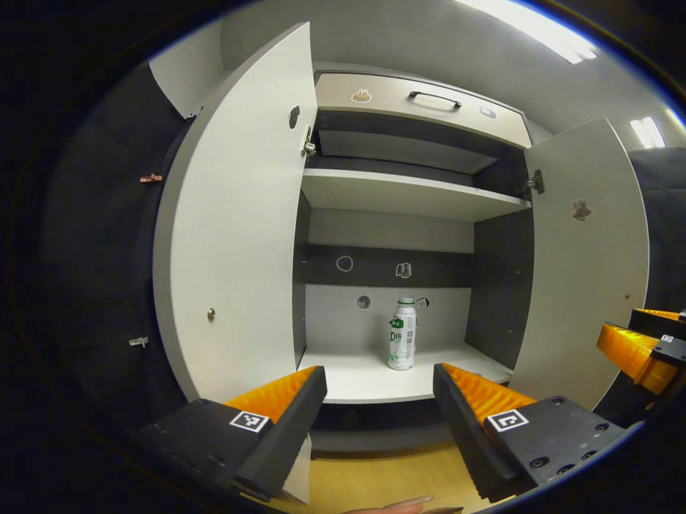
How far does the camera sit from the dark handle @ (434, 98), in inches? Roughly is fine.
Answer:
14 in.
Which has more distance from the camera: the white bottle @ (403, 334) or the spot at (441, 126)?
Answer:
The white bottle @ (403, 334).
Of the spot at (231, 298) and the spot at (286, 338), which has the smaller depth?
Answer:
The spot at (231, 298).
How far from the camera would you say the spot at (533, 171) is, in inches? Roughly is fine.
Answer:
13 in.
